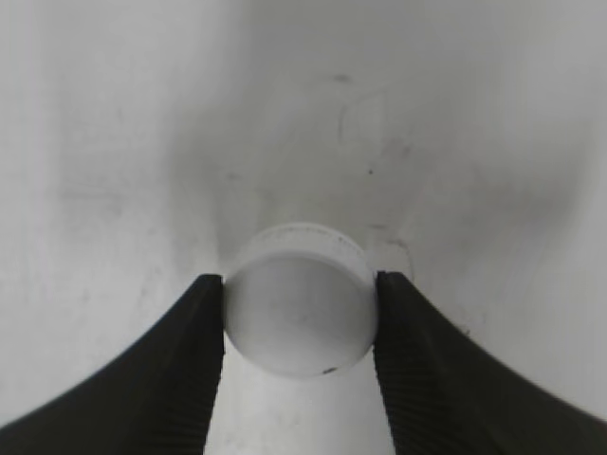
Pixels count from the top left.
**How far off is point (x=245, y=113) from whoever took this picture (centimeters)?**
Approximately 11.8 centimeters.

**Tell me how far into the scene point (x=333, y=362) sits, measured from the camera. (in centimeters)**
Approximately 11.4 centimeters.

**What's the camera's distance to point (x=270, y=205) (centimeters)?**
Approximately 12.5 centimeters.

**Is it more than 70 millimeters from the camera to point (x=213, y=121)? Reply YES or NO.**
YES.

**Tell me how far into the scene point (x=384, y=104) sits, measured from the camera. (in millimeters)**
Approximately 118 millimeters.

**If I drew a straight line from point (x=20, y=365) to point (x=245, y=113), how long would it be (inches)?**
Approximately 4.0 inches.

